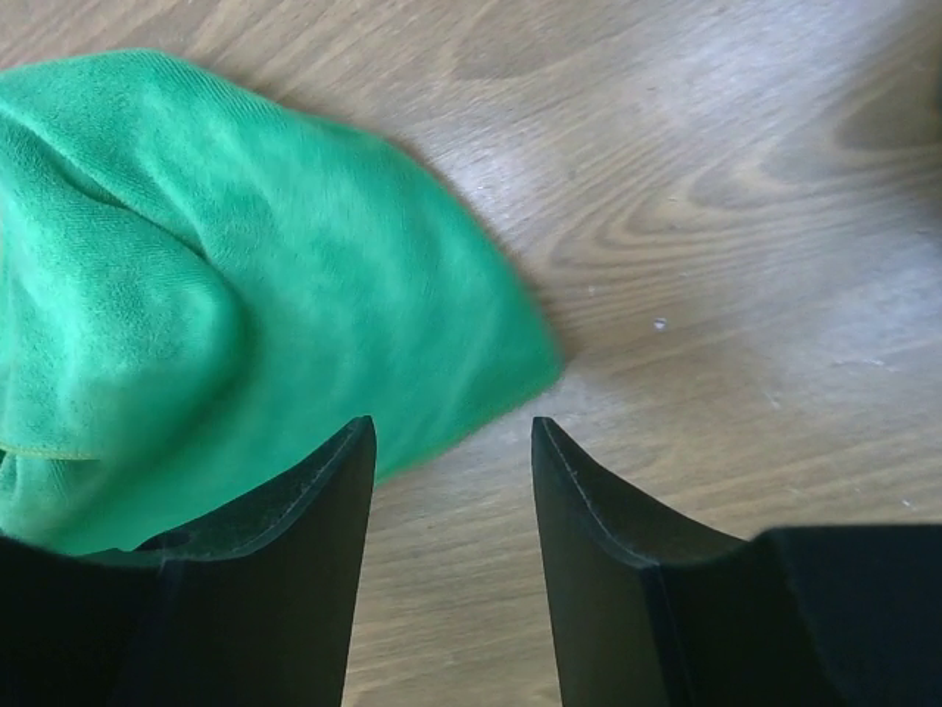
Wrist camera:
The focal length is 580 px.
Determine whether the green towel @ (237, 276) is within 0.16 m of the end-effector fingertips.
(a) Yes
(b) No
a

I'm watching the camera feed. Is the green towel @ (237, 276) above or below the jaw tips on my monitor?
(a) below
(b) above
b

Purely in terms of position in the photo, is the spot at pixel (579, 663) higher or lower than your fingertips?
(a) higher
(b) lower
b

